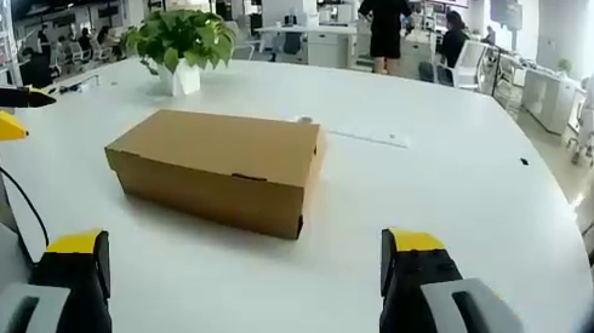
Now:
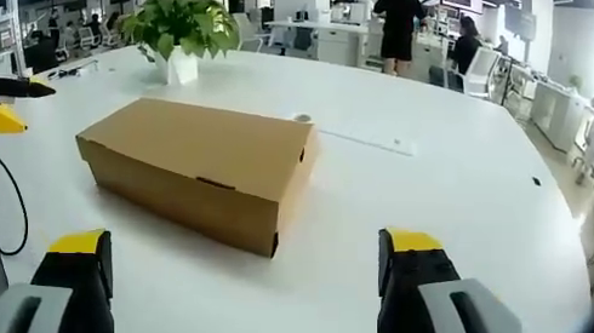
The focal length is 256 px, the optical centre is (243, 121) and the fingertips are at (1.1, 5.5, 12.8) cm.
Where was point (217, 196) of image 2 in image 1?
[249, 189]
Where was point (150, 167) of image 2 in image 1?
[186, 170]
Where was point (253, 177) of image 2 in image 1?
[278, 171]
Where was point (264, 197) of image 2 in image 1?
[292, 184]
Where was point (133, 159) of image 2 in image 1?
[169, 164]
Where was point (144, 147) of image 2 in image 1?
[176, 153]
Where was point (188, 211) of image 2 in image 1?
[218, 206]
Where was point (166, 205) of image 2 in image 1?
[194, 203]
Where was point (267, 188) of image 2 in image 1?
[290, 179]
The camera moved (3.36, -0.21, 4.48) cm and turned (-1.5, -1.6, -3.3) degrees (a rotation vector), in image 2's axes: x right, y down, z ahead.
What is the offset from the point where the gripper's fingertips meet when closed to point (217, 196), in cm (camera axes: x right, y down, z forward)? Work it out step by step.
In image 1: (249, 189)
Lens distortion: small
With the camera's turn undone = (249, 189) rotated by (1.5, 1.6, 3.3) degrees = (252, 182)
Disparity in x = 252 − 217 = 35 px
Pixels from centre = 252 − 243 = 9 px
Depth = (focal length × move right − pixels from centre × move ahead) / disparity = (256 × 3.36 − 9 × 4.48) / 35 = (860.16 − 40.32) / 35 = 819.84 / 35 = 23.4 cm
Right of the camera ≈ -2.4 cm
Down from the camera ≈ 7.1 cm
From the fingertips = (right, down, depth) − fingertips = (-2.4, 7.1, 23.4) − (1.1, 5.5, 12.8) = (-3.5, 1.6, 10.6) cm
Would closing now pinch that exact spot? no
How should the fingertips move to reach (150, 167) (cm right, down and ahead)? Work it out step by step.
In image 1: (186, 170)
Lens distortion: small
With the camera's turn undone = (186, 170) rotated by (1.5, 1.6, 3.3) degrees = (191, 160)
Disparity in x = 191 − 150 = 41 px
Pixels from centre = 191 − 243 = -52 px
Depth = (focal length × move right − pixels from centre × move ahead) / disparity = (256 × 3.36 − (-52) × 4.48) / 41 = (860.16 − (-232.96)) / 41 = 1093.12 / 41 = 26.7 cm
Right of the camera ≈ -10.1 cm
Down from the camera ≈ 5.0 cm
From the fingertips = (right, down, depth) − fingertips = (-10.1, 5.0, 26.7) − (1.1, 5.5, 12.8) = (-11.2, -0.5, 13.9) cm
Would closing now pinch that exact spot? no
